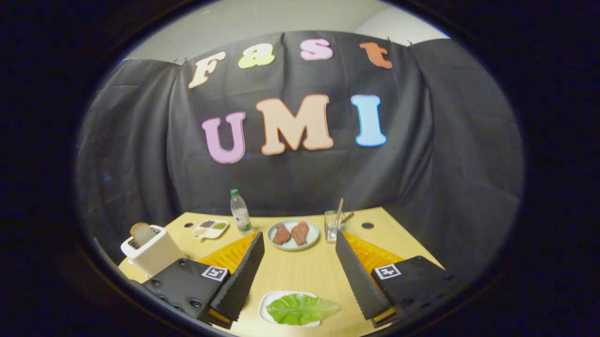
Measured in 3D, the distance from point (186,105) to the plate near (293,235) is 110 centimetres.
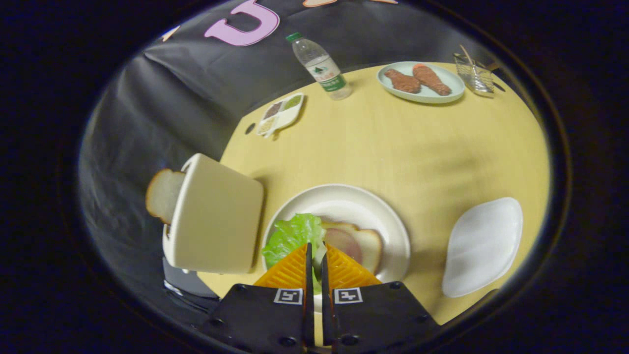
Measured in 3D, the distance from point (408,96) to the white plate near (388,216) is 26 centimetres.
